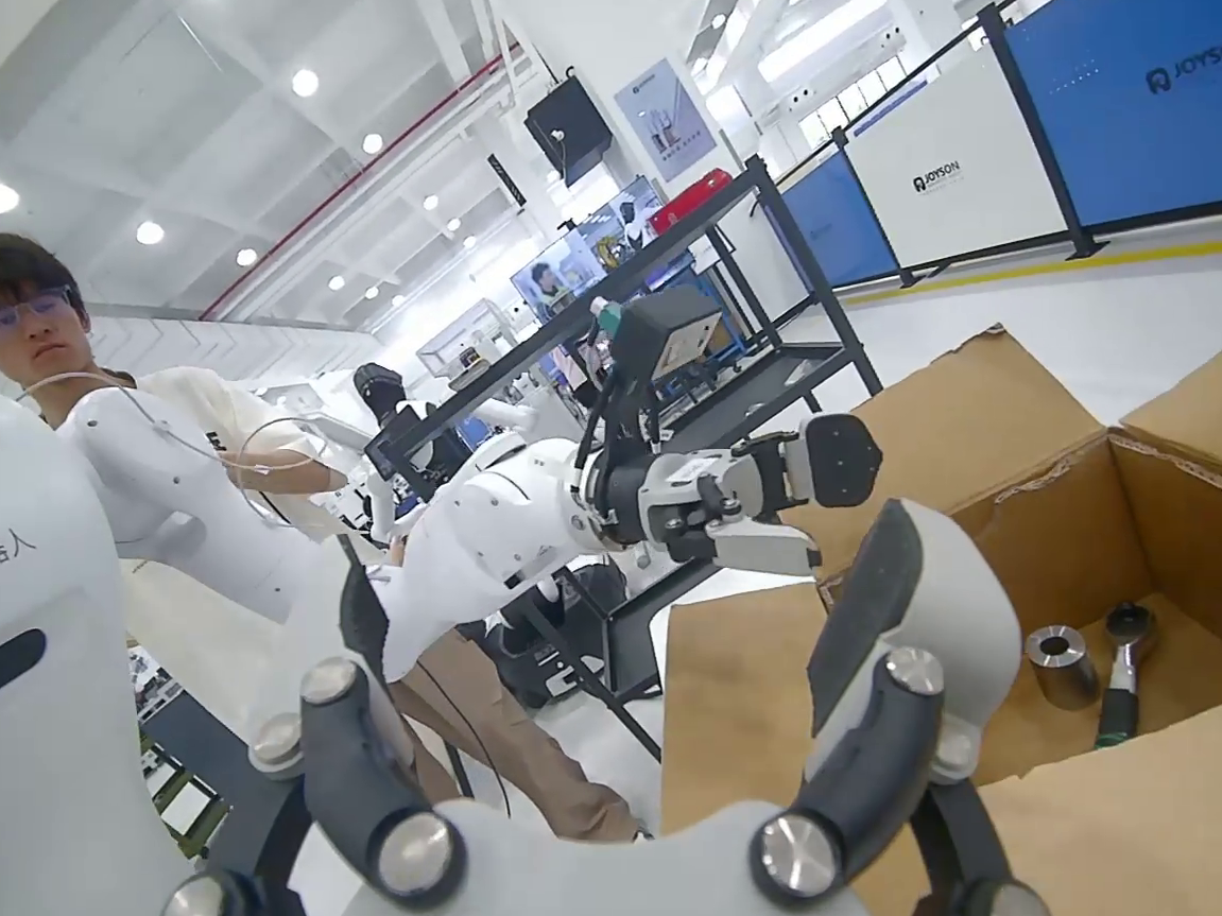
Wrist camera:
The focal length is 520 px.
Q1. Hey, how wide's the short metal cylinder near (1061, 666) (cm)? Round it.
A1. 4 cm

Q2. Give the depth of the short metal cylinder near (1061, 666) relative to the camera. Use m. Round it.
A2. 0.35 m

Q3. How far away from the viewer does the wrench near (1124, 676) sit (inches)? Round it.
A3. 14 in

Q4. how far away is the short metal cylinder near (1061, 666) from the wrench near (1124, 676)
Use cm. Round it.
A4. 4 cm

